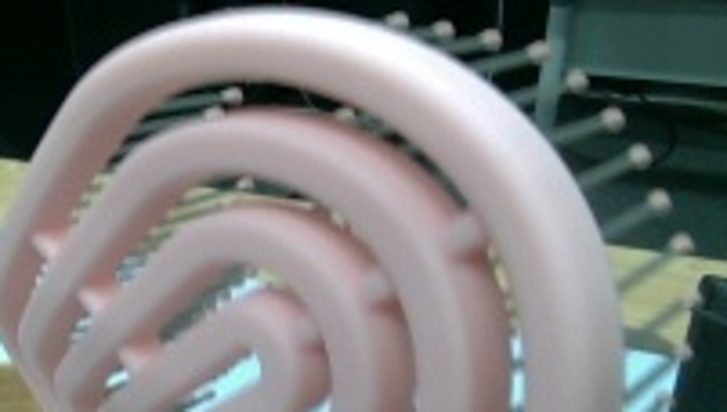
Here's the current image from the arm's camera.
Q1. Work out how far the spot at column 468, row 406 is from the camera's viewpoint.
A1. 3.0 in.

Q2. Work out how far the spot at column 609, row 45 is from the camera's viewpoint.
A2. 63.7 in.

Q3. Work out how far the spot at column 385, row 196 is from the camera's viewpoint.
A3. 3.1 in.

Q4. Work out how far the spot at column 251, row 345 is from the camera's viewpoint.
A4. 3.4 in.

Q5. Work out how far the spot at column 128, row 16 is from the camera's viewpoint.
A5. 58.3 in.

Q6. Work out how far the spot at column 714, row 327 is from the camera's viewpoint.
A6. 3.5 in.

